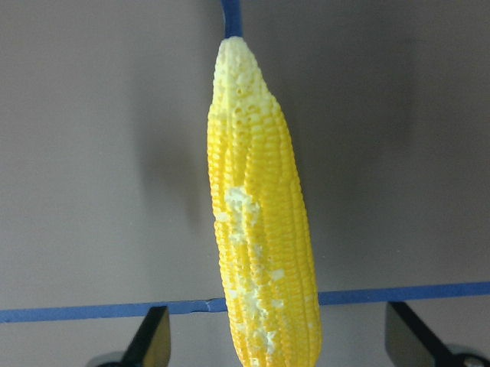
Input: Please check if the fingers are aligned to the corn within 20 mm. Answer yes or no.
Output: no
Input: tcp to the corn along the approach axis, how far
A rough figure will do.
Output: approximately 15 mm
